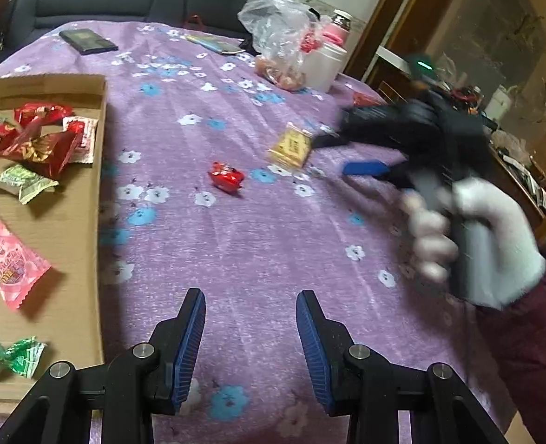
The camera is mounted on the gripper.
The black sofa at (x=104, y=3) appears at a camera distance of 92 cm.
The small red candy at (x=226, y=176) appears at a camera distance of 24 cm.
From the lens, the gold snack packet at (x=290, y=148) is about 32 cm away.
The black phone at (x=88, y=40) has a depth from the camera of 37 cm.
